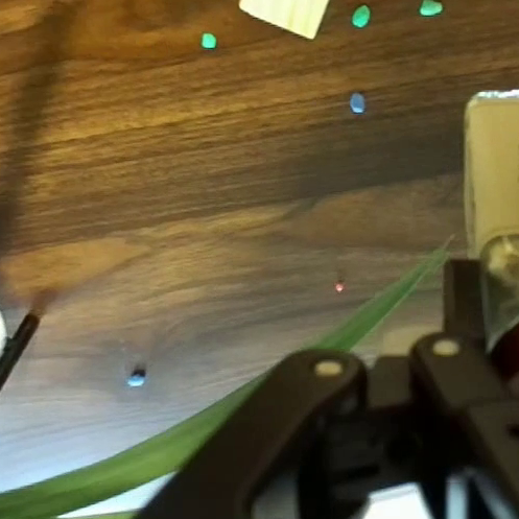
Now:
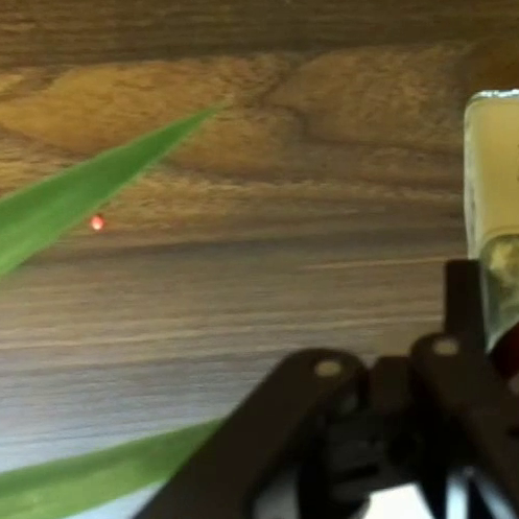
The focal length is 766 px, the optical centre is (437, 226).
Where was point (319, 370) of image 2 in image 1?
on the gripper
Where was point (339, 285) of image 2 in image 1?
hidden
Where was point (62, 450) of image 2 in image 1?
hidden
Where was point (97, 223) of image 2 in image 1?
[339, 286]
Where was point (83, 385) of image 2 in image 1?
hidden
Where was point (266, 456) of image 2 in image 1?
on the gripper
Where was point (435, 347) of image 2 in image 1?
on the gripper
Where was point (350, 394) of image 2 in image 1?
on the gripper
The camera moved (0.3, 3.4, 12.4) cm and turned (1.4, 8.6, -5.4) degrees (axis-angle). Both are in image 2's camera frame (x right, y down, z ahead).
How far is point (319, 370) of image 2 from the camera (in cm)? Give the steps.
Match in image 1: it moves with the camera, so can't triangulate
Depth by eye ≈ 11.6 cm
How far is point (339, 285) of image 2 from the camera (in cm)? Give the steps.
Match in image 1: hidden, so can't triangulate
Depth by eye ≈ 28.6 cm
